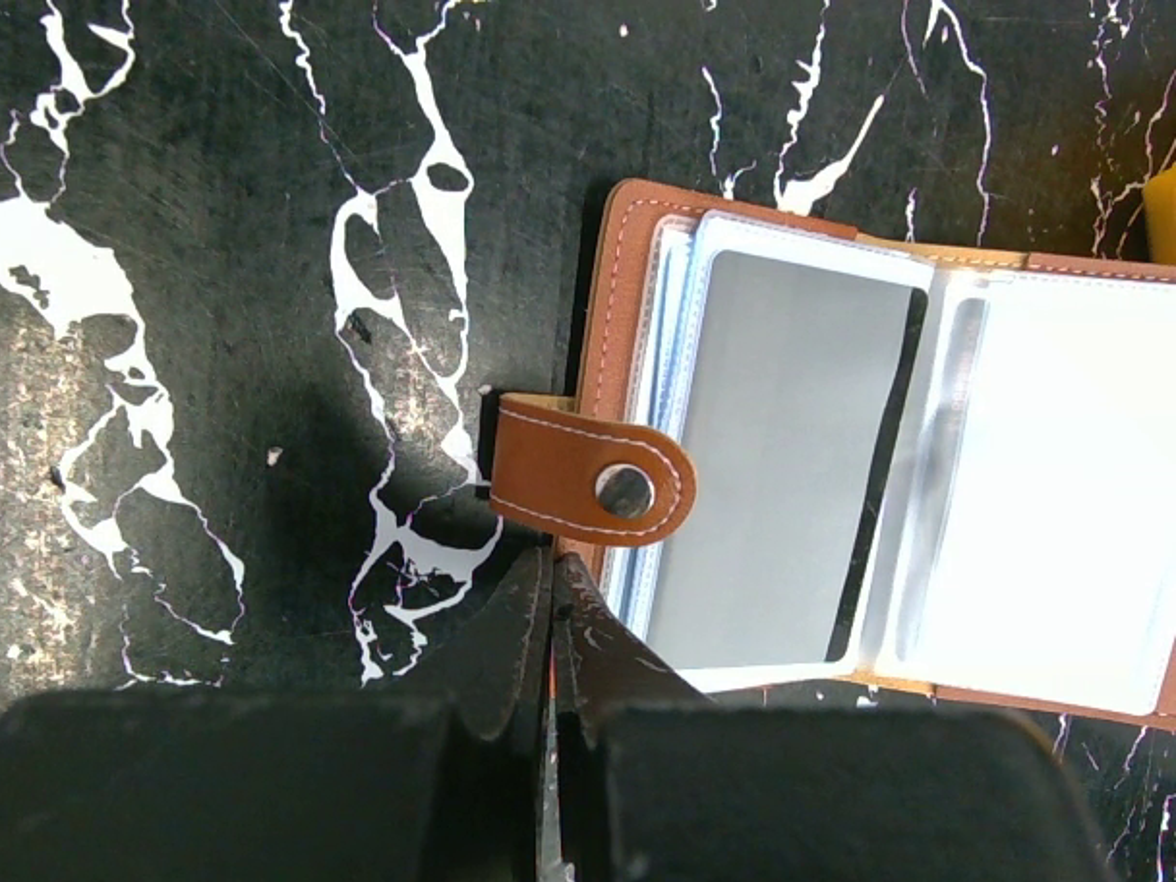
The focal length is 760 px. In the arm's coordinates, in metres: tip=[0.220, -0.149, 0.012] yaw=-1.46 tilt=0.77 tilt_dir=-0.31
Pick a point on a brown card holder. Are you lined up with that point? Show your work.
Brown card holder: at (554, 443)
Where the gripper would land if lowered straight down: (542, 563)
Error right in the picture: about -0.005 m
Error up in the picture: about 0.027 m
Picture right, in the arm's axes = (cos(yaw), sin(yaw)) = (cos(-1.46), sin(-1.46)) = (0.111, -0.994)
Picture up, in the arm's axes = (-sin(yaw), cos(yaw)) = (0.994, 0.111)
Move = error right * picture right + error up * picture up = -0.005 * (0.111, -0.994) + 0.027 * (0.994, 0.111) = (0.026, 0.008) m
Target = tip + move = (0.220, -0.149) + (0.026, 0.008) = (0.246, -0.141) m
Length of the move = sqrt(0.026^2 + 0.008^2) = 0.027 m
Lined up (within 0.02 m)? 0.027 >= 0.02, so no
